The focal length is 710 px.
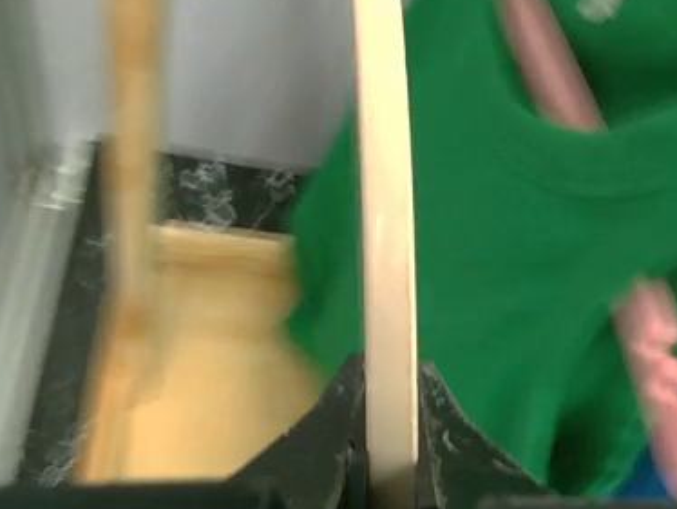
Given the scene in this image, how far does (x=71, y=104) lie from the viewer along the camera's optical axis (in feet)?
2.147

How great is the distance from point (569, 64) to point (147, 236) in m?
0.219

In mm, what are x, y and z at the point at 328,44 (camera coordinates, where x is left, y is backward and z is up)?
(7, -597, 174)

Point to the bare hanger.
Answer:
[377,113]

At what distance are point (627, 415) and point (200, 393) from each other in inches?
14.97

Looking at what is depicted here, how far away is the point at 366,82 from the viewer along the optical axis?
0.322 feet

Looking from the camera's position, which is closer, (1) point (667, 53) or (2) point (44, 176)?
(1) point (667, 53)

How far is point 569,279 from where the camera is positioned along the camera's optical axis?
0.240 meters

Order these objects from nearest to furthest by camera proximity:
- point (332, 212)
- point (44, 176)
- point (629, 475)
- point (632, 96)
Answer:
point (632, 96) < point (629, 475) < point (332, 212) < point (44, 176)

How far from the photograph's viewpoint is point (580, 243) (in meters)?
0.238

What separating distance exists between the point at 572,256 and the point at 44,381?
0.445m

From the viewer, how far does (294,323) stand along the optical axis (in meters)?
0.593

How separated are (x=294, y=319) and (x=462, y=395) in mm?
303

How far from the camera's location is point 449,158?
337 mm

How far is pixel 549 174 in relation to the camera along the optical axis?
25.5cm

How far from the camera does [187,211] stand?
666mm

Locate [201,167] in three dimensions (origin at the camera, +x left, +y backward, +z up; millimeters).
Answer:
(130, -698, 83)

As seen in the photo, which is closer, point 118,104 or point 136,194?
point 118,104
